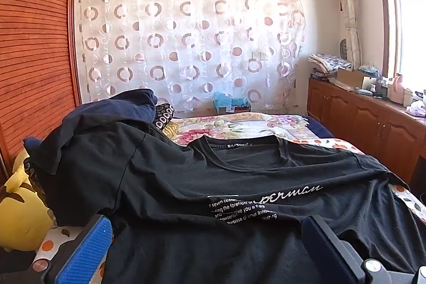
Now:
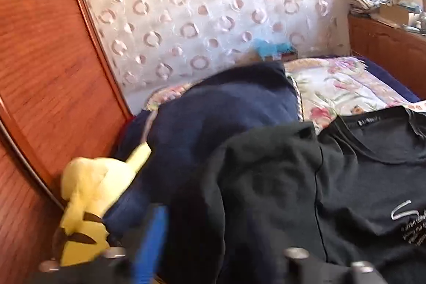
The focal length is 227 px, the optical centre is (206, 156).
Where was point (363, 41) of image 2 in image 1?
[318, 103]
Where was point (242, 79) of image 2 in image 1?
[125, 98]
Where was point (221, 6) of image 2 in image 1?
[190, 55]
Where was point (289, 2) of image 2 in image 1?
[253, 60]
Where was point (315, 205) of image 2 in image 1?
[128, 162]
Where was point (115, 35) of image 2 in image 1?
[94, 62]
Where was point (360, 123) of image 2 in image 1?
[229, 146]
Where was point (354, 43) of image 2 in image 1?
[310, 105]
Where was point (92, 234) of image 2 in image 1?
[23, 195]
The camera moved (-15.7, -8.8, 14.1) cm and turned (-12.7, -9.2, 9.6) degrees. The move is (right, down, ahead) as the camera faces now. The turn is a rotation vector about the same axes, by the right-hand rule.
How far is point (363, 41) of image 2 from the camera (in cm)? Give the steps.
Match in image 1: (318, 103)
Lens distortion: too large to triangulate
Depth by eye: about 148.5 cm
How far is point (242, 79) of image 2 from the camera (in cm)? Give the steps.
Match in image 1: (125, 98)
Lens distortion: too large to triangulate
Depth by eye: about 25.6 cm
